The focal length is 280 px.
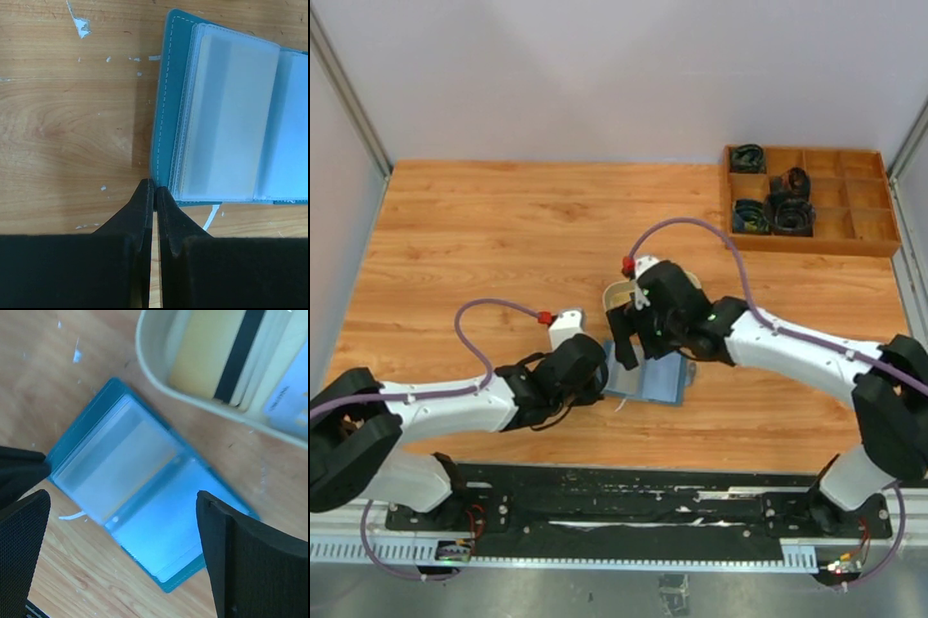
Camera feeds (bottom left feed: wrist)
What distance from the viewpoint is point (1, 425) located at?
0.788 ft

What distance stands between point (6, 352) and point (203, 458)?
0.190 m

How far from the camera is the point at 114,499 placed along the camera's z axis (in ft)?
0.738

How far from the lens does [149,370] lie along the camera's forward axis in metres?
0.175

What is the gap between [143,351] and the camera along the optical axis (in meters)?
0.176

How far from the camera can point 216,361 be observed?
0.674 ft

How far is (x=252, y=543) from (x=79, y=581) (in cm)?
21.9

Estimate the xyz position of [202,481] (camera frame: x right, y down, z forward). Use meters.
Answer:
(0.037, 0.013, 0.216)

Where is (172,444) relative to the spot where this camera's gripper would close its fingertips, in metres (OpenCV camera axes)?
(0.031, -0.034, 0.064)

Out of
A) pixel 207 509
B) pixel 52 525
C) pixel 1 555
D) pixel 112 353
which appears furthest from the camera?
pixel 52 525

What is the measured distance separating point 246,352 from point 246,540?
15.4 cm

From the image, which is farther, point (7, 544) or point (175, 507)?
point (175, 507)

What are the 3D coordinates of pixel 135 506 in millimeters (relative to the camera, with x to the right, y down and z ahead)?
(-15, 35, 225)

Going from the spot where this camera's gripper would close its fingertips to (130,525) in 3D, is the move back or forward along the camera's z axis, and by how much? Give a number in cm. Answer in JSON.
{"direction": "forward", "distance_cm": 8.1}

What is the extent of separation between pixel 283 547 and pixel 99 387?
0.610ft

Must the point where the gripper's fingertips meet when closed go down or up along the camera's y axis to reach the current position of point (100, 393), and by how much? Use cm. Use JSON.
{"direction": "up", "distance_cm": 7.3}

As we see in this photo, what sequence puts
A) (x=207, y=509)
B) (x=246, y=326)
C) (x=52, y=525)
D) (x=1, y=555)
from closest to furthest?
1. (x=1, y=555)
2. (x=207, y=509)
3. (x=246, y=326)
4. (x=52, y=525)

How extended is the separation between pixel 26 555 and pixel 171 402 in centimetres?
15.1

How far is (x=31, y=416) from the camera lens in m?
0.235

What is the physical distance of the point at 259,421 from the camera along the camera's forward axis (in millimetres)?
204

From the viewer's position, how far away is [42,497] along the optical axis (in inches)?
5.31

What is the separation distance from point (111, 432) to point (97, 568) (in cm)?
12.8

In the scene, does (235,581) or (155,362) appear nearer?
(235,581)

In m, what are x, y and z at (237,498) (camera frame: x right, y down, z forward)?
(0.065, 0.027, 0.220)

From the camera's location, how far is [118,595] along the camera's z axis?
0.833 feet

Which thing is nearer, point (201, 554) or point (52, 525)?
point (201, 554)

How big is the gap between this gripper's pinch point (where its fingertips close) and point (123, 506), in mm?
80
